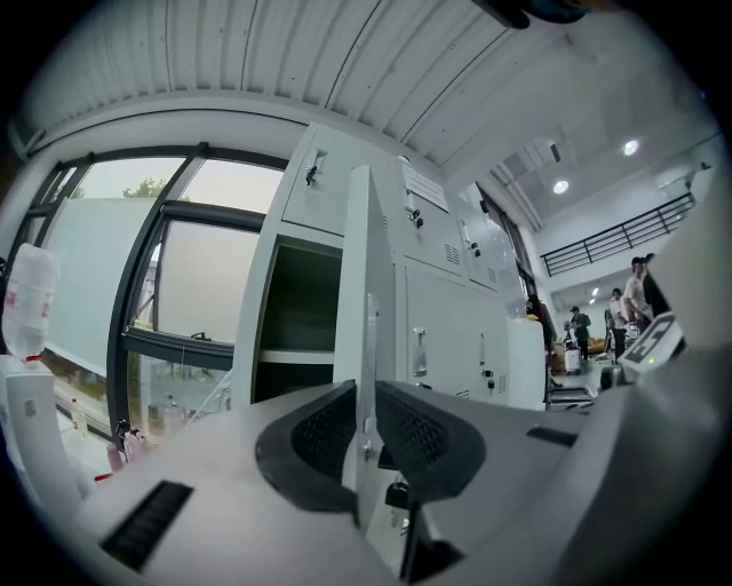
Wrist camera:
greater camera distance (the open locker door at (357, 275), the point at (512, 364)) ... the point at (512, 364)
the point at (466, 205) range from camera ... 704 mm
depth at the point at (236, 295) ... 944 mm
depth reading for the point at (510, 197) ... 3399 mm
camera depth of the point at (458, 183) ... 1377 mm
nearer of the point at (353, 357) and the point at (251, 318) ... the point at (353, 357)
the open locker door at (357, 275) to the point at (510, 197) dist ... 5738 mm
d(the point at (236, 295), the point at (512, 364)) ... 1525 mm
